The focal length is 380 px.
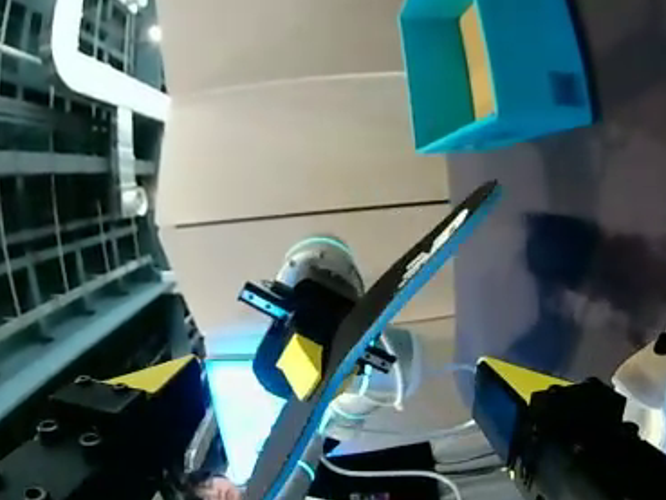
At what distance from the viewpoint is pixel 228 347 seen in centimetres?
214.5

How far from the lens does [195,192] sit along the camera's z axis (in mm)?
1669

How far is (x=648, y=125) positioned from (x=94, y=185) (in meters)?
7.311

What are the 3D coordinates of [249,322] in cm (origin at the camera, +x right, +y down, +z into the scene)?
(-45.2, 39.7, 202.2)

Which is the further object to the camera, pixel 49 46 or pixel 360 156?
pixel 49 46

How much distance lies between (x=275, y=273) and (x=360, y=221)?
487 millimetres

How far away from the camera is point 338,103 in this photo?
176.5cm

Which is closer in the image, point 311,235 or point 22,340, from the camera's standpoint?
point 311,235

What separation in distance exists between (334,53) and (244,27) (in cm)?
48.6

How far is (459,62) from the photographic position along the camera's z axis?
2.248ft

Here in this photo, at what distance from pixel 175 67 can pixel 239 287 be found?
120.9 centimetres

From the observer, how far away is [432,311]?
1.908m

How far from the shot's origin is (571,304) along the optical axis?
1.496ft

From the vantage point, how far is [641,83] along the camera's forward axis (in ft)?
0.856

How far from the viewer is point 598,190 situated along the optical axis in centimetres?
37.2

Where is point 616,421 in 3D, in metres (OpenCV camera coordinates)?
(0.071, 0.045, 0.069)

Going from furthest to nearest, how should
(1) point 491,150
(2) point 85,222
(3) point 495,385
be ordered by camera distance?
(2) point 85,222, (1) point 491,150, (3) point 495,385

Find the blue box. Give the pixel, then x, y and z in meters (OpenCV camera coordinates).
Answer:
(495, 53), at (0.173, -0.207, 0.339)
